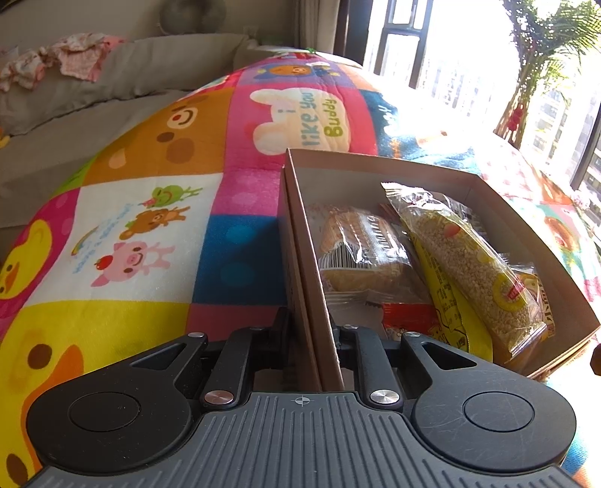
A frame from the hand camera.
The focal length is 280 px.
Please tell me the depth of the surface at (x=284, y=387) as seen from the camera.
13.0 centimetres
What distance separates the surface at (x=106, y=191) from the surface at (x=284, y=387)?
30.7 centimetres
Depth difference? the surface at (x=474, y=95) vs. the surface at (x=271, y=356).
179.3 centimetres
What's the range from the camera to the surface at (x=478, y=377)?
5.7 centimetres
Could you estimate how far the surface at (x=132, y=244) is from the camera?
21.0 centimetres
